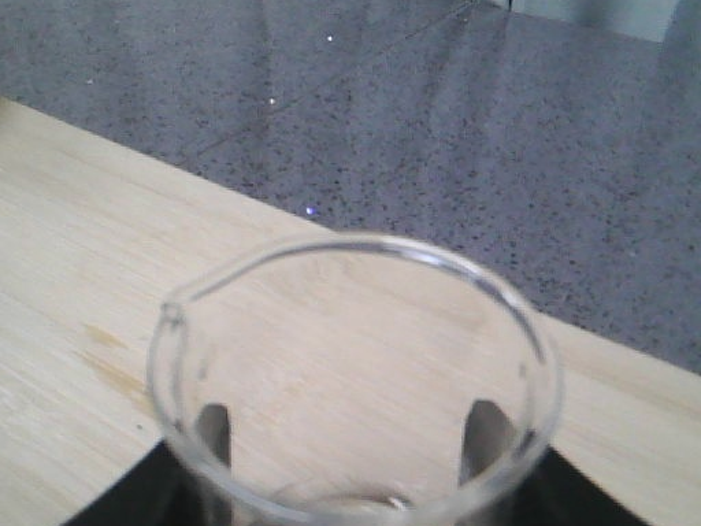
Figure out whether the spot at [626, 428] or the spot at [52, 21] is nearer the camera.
spot at [626, 428]
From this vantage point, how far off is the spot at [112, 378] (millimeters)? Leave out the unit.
161
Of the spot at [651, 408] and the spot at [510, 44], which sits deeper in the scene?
spot at [510, 44]
